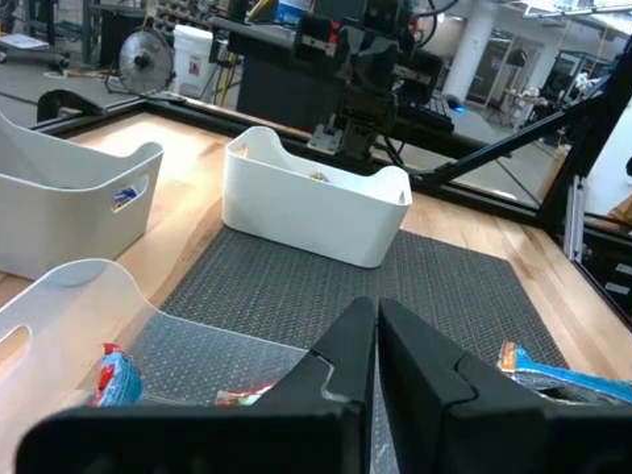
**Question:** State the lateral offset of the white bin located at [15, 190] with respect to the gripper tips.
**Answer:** Left 22.5 centimeters

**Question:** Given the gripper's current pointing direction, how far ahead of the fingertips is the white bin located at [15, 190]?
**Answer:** Approx. 17.9 centimeters

